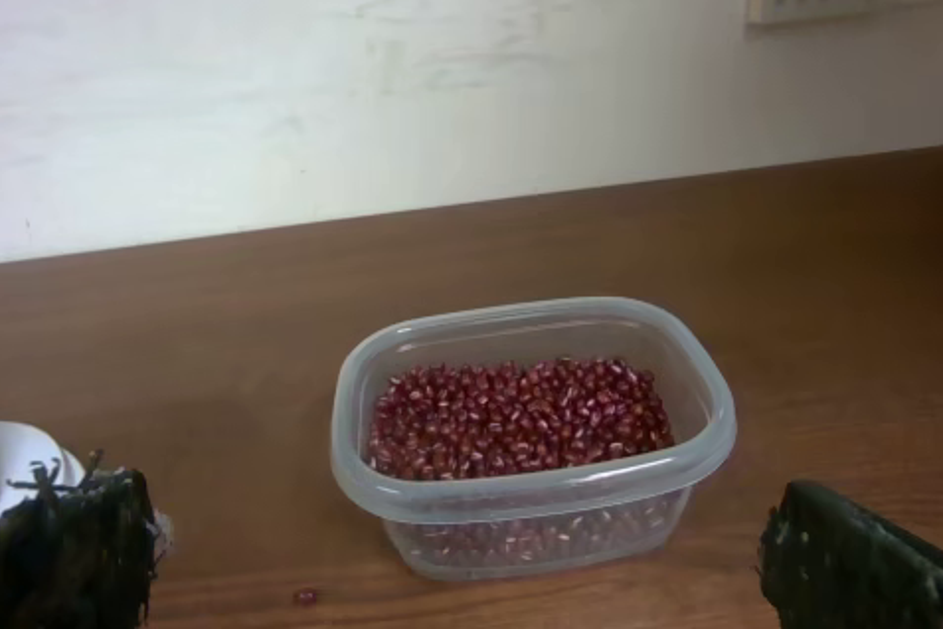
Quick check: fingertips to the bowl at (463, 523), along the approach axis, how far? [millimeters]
The bowl at (463, 523) is 95 millimeters ahead.
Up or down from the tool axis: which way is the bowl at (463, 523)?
Shift down.
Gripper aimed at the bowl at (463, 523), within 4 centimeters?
Nope.
